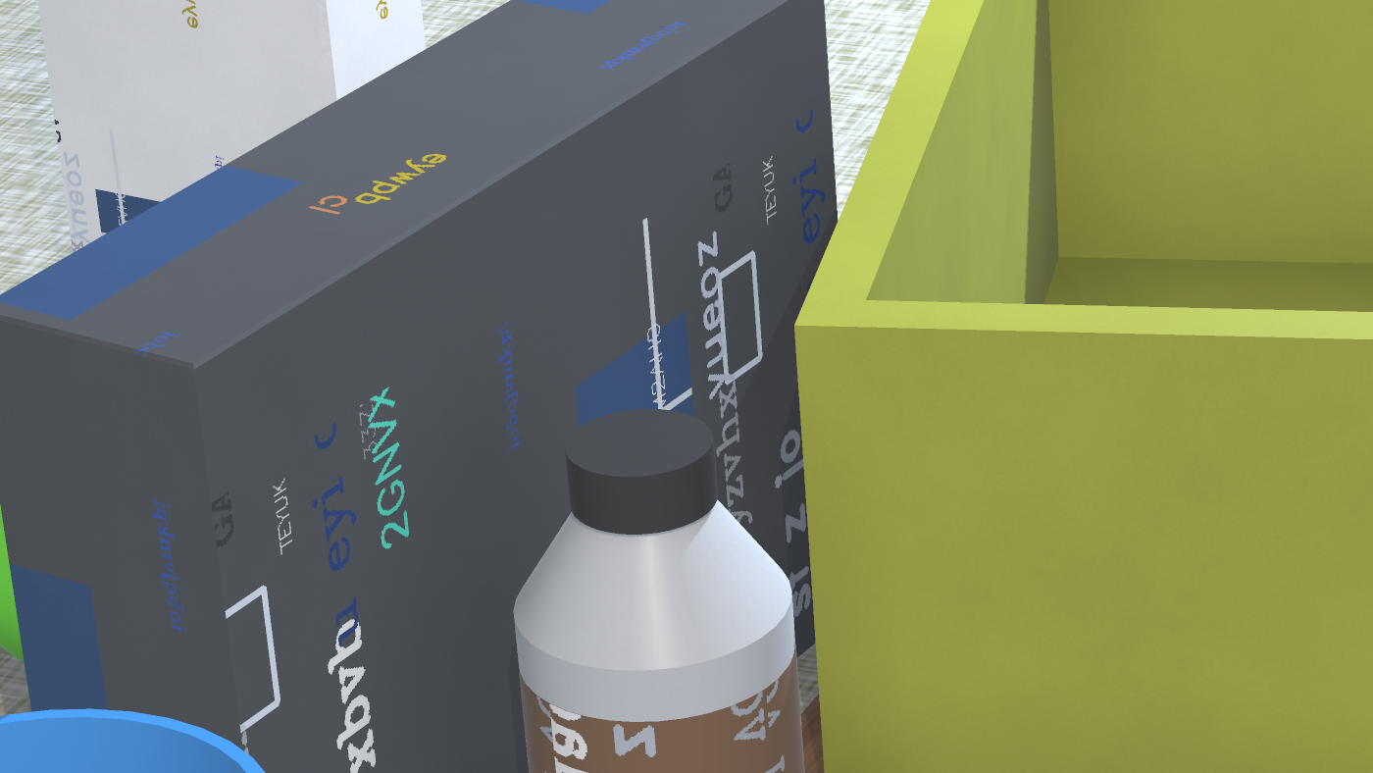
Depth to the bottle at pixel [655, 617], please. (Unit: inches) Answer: 37.5 inches
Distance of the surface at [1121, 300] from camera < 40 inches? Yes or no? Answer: no
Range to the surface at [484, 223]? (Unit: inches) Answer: 38.6 inches
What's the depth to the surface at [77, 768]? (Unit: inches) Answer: 35.2 inches
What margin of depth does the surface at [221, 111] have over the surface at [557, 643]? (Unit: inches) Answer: 9.1 inches
